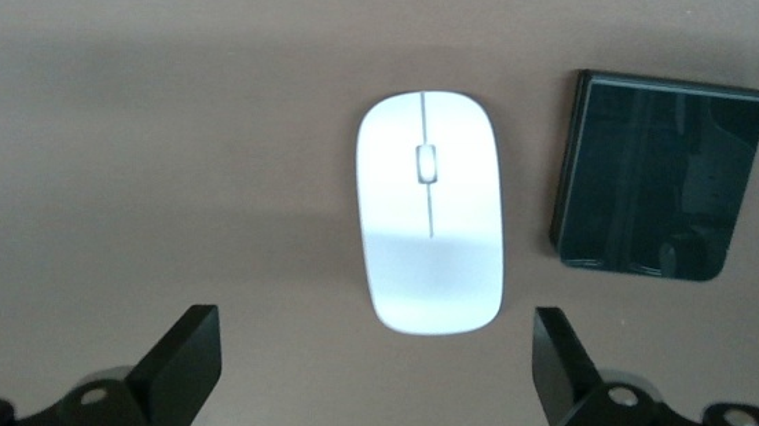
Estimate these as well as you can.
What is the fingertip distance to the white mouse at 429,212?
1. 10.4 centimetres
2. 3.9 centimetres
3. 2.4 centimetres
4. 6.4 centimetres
4.
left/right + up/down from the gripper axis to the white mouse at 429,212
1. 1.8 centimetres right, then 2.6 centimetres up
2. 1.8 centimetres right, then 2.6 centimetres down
1.
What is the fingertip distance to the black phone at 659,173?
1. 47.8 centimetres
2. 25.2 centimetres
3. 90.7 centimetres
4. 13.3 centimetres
4.
